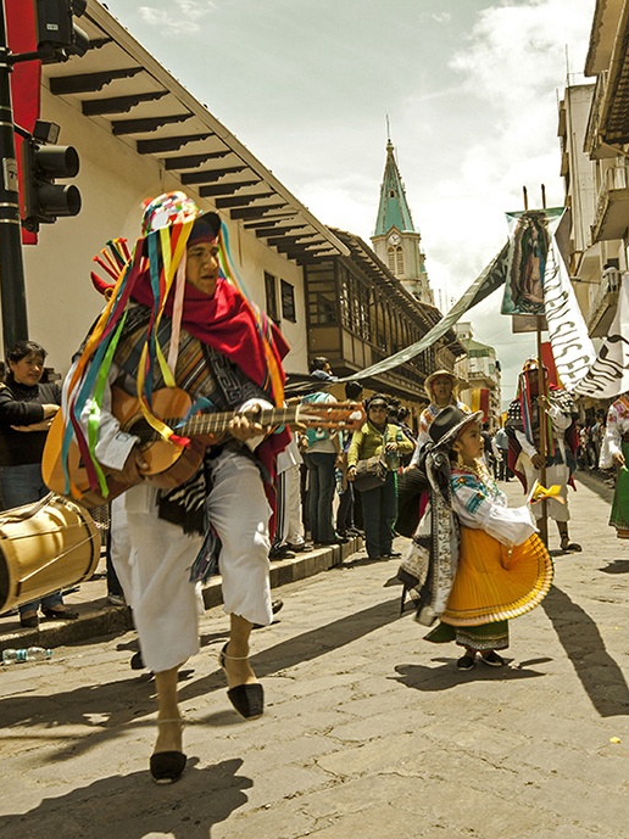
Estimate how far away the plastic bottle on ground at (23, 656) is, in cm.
617.4
